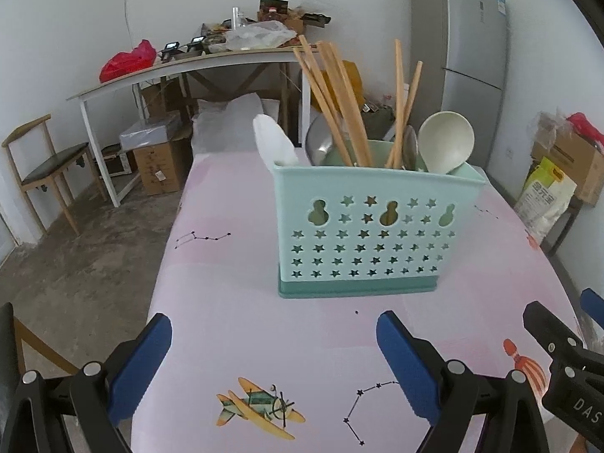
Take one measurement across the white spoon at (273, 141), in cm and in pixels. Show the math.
Physical size ≈ 2.4 cm
Edge pixels: (257, 150), (286, 135)
Apparent size = √((286 − 257)² + (150 − 135)²) = 33 px
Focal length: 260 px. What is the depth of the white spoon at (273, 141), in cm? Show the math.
Distance = focal length × physical size / apparent size = 260 × 2.4 / 33 = 18.9 cm
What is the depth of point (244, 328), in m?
0.239
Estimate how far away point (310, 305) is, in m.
0.257
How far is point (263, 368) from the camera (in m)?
0.208
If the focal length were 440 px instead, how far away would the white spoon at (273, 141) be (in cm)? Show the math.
Distance = focal length × physical size / apparent size = 440 × 2.4 / 33 = 32.0 cm
